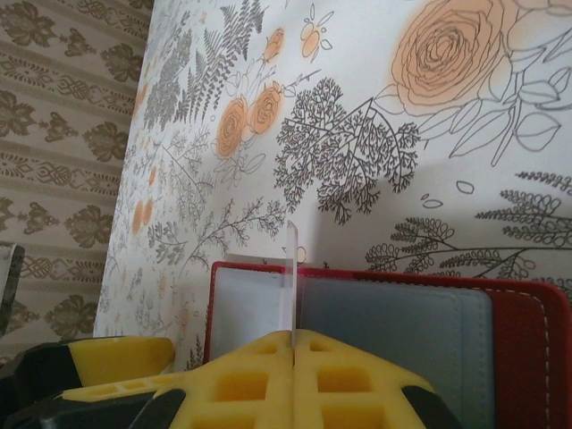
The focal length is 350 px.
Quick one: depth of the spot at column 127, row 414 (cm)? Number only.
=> 11.5
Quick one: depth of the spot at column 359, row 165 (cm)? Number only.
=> 12.8
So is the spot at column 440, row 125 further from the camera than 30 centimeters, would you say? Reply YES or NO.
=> NO.
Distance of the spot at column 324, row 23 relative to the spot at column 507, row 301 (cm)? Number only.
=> 14.5
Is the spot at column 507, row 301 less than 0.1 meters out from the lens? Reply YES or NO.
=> YES.
